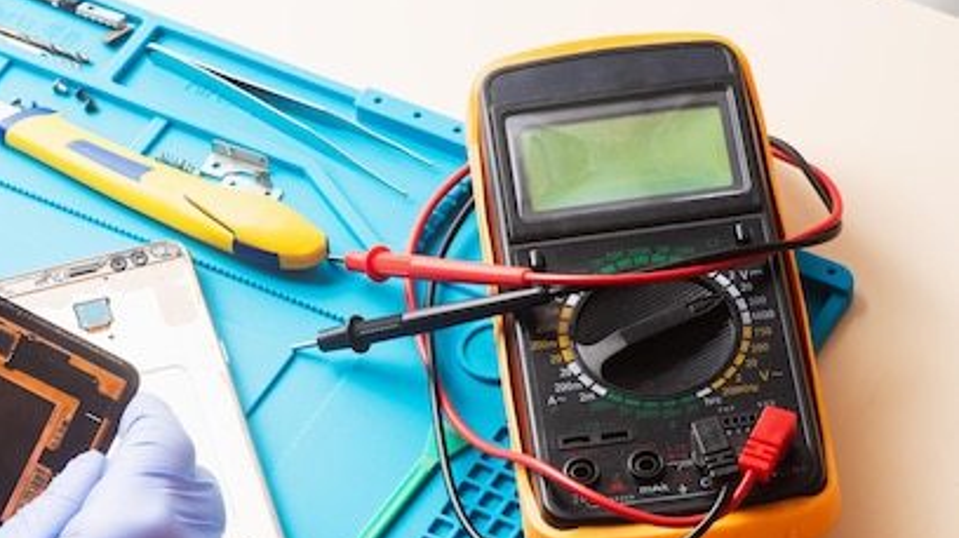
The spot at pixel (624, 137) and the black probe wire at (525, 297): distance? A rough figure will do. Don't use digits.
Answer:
three inches
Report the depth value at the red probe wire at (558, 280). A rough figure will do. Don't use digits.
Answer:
thirty-seven inches
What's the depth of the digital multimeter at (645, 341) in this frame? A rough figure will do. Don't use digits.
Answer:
thirty-seven inches
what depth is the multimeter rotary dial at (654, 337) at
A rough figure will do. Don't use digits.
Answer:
thirty-seven inches
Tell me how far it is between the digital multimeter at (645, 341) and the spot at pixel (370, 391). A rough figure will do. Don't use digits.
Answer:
four inches
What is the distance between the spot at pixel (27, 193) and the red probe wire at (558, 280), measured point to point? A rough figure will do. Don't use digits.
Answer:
eight inches
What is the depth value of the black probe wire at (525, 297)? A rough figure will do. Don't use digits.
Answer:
thirty-seven inches
